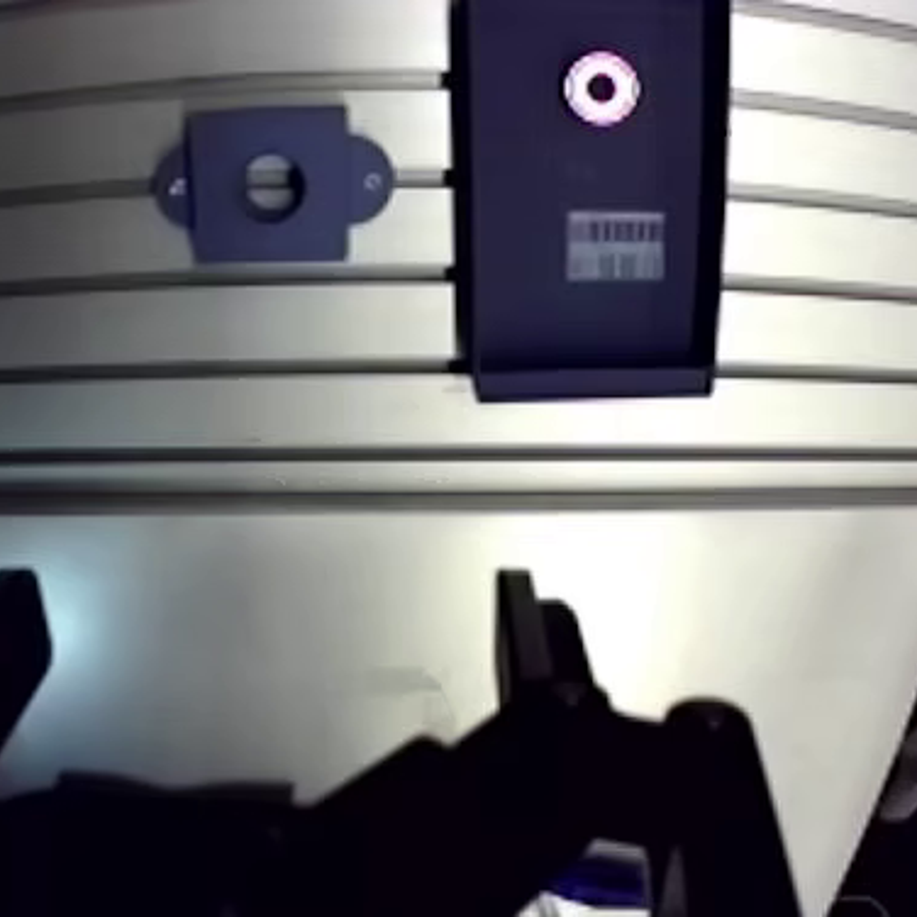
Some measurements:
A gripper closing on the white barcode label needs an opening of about 3.4 centimetres.
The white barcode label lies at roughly 45.8 centimetres from the camera.
